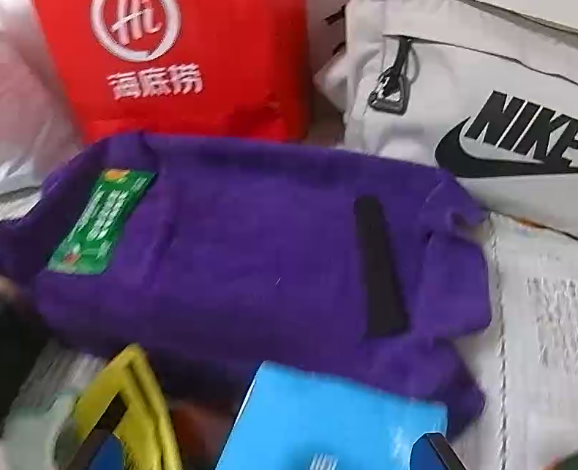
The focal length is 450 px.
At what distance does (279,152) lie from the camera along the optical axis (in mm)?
372

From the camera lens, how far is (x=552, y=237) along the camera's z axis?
32.2cm

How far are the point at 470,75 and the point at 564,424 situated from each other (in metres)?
0.242

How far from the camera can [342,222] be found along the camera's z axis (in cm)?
34.2

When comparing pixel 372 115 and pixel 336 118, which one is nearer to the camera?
pixel 372 115

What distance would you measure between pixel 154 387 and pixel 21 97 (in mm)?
367

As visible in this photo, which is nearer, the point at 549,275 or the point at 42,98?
the point at 549,275

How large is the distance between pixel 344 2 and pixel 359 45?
10.3 cm

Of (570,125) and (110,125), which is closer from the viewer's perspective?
(570,125)

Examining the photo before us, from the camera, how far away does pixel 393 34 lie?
32.8 cm

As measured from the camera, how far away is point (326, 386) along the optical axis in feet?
0.593

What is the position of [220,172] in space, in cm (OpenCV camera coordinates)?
(-6.0, -5.7, 39.6)

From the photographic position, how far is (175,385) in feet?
0.800

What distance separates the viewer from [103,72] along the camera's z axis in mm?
382

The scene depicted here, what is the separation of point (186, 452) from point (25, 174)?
35.3 cm

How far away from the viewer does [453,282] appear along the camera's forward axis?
248 mm

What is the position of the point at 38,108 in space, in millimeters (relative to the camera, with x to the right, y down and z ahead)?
(-260, -146, 415)
